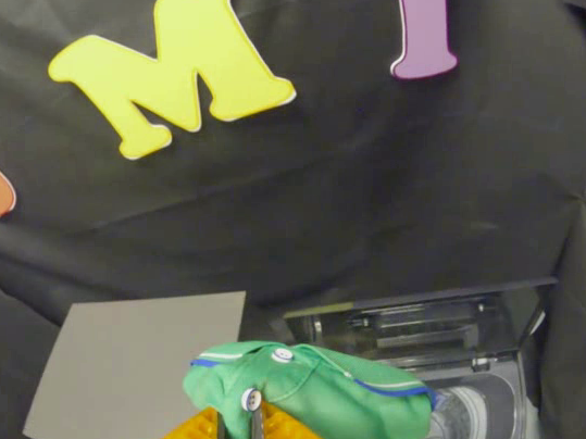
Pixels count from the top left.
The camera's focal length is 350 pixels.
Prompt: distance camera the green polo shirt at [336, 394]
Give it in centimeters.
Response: roughly 13 cm

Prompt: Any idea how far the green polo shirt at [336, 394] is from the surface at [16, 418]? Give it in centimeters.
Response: roughly 131 cm

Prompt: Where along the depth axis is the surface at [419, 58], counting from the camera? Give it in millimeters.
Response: roughly 514 mm

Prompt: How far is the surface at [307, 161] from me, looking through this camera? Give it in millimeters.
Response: roughly 681 mm

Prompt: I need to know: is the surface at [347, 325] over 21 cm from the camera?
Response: yes

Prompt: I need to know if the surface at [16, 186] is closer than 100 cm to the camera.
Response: yes

